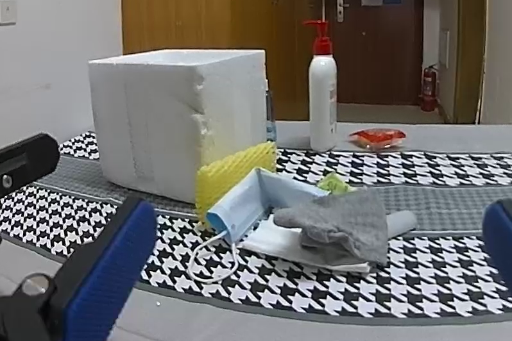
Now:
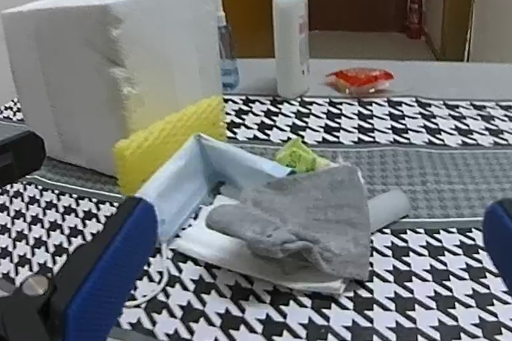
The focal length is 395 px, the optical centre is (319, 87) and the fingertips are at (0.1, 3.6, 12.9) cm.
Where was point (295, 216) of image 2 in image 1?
[334, 220]
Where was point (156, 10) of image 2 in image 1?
[226, 73]
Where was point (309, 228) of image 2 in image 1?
[345, 226]
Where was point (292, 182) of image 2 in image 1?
[331, 199]
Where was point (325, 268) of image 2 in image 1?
[356, 253]
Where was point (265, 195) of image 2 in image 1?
[312, 208]
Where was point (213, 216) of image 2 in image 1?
[278, 215]
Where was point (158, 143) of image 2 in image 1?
[230, 171]
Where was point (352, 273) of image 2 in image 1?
[375, 257]
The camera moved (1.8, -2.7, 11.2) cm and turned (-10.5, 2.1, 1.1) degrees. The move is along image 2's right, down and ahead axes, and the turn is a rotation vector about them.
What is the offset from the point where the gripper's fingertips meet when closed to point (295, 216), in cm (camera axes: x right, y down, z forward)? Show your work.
Same point in image 1: (334, 220)
Lens distortion: small
With the camera's turn undone = (334, 220) rotated by (10.5, -2.1, -1.1) degrees = (321, 143)
Parallax in y = 143 − 216 = -73 px
Pixels from centre = 143 − 87 = 56 px
Depth = (focal length × move down − pixels from centre × move ahead) / parallax = (395 × (-2.7) − 56 × 11.2) / (-73) = (-1066.5 − 627.2) / (-73) = -1693.7 / (-73) = 23.2 cm
Right of the camera ≈ -1.4 cm
Down from the camera ≈ 7.9 cm
Offset = (right, down, depth) − fingertips = (-1.4, 7.9, 23.2) − (0.1, 3.6, 12.9) = (-1.5, 4.3, 10.3) cm
Between the fingers? no
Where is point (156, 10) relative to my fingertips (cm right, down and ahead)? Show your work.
Same point in image 1: (226, 73)
Lens distortion: too large to triangulate
Estimated depth ≈ 32.0 cm
Right of the camera ≈ -14.2 cm
Down from the camera ≈ -6.8 cm
Offset = (right, down, depth) − fingertips = (-14.2, -6.8, 32.0) − (0.1, 3.6, 12.9) = (-14.3, -10.4, 19.1) cm
Between the fingers? no
